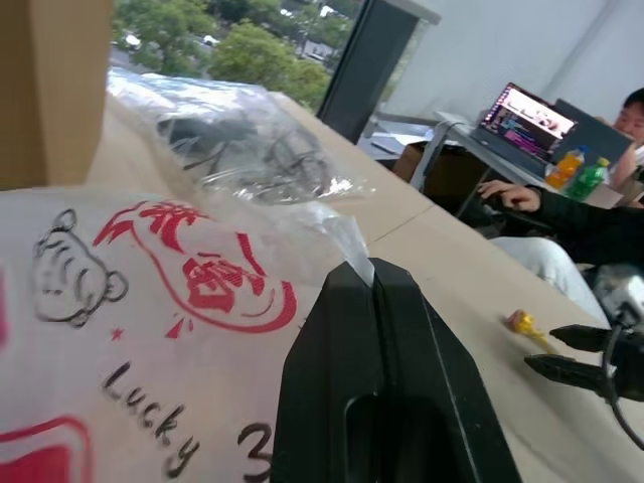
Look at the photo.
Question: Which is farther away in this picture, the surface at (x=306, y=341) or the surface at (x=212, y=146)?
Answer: As for the surface at (x=306, y=341) and the surface at (x=212, y=146), the farther away is the surface at (x=212, y=146).

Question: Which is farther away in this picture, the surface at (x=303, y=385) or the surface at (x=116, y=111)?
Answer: As for the surface at (x=303, y=385) and the surface at (x=116, y=111), the farther away is the surface at (x=116, y=111).

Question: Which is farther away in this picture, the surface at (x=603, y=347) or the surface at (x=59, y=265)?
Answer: As for the surface at (x=603, y=347) and the surface at (x=59, y=265), the farther away is the surface at (x=603, y=347).

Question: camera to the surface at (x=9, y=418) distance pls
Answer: From where the picture was taken, the surface at (x=9, y=418) is about 136mm away.

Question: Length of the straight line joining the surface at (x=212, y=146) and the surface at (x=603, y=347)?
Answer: The distance of the surface at (x=212, y=146) from the surface at (x=603, y=347) is about 424mm.

